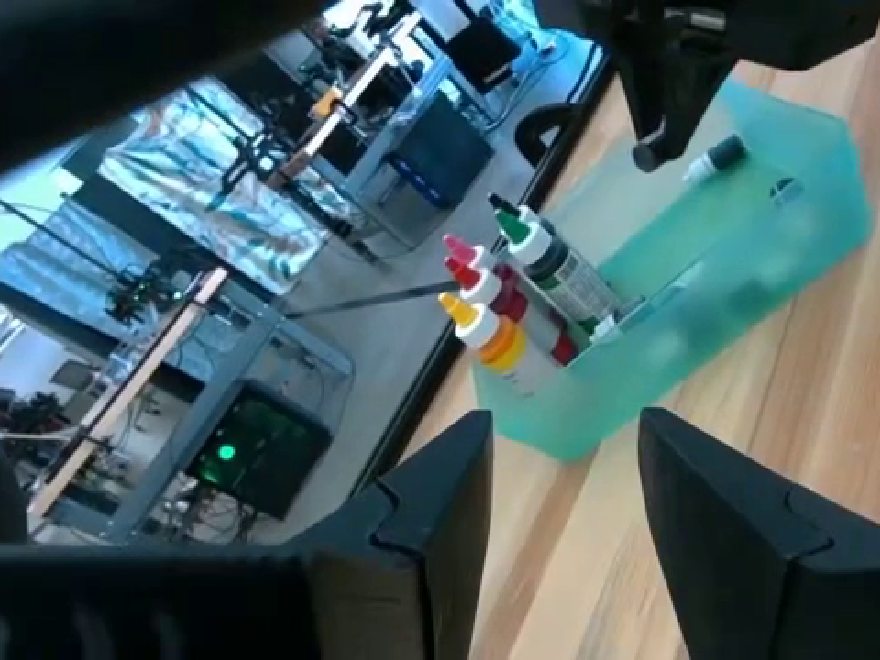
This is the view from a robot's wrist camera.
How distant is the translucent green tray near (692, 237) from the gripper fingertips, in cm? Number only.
36.1
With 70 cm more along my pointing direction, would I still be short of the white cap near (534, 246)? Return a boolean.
False
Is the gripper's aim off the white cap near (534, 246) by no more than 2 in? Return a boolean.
True
